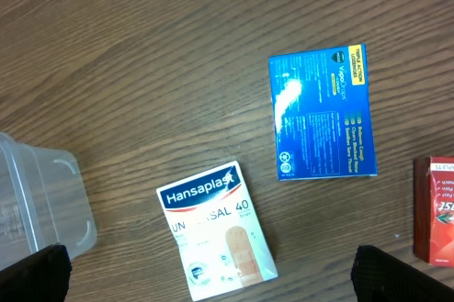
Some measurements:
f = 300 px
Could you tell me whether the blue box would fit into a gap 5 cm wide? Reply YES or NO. NO
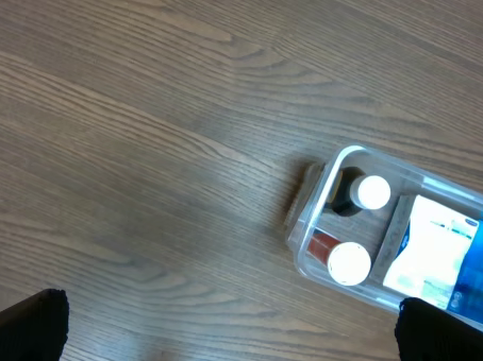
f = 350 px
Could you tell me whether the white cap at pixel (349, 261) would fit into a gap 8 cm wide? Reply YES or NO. YES
